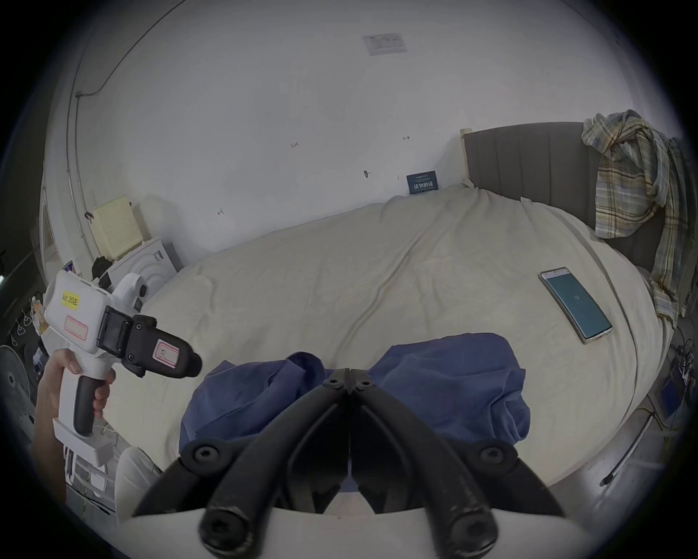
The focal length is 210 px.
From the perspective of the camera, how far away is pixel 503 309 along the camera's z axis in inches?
9.96

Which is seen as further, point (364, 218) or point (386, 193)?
point (386, 193)

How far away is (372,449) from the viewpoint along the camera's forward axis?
0.217 feet

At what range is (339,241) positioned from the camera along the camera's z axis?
2.201ft

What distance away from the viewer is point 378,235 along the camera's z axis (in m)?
0.615

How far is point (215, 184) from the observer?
109.2cm

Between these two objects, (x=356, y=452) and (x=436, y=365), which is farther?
(x=436, y=365)

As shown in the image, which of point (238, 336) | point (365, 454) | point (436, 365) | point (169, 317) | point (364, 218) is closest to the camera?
point (365, 454)

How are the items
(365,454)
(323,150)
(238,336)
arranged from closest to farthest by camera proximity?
1. (365,454)
2. (238,336)
3. (323,150)

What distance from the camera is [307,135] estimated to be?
37.70 inches

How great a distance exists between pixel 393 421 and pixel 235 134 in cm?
146.2

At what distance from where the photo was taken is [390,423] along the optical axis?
0.060m

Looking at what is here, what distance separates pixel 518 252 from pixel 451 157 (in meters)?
0.938

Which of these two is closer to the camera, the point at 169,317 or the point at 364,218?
the point at 169,317

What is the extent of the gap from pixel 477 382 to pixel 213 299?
688 mm

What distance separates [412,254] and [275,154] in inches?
40.95

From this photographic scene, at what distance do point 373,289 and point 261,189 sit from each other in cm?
109.3

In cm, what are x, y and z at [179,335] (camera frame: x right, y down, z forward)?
(-47.4, 15.7, 44.0)

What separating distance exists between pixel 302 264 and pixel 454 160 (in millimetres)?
1063

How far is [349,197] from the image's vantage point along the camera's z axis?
3.723 feet

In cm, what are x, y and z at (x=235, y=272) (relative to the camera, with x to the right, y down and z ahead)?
(-43.4, -3.0, 71.8)

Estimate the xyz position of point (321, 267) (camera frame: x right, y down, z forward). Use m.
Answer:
(-0.071, -0.032, 0.537)

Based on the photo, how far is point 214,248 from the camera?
1.323 metres
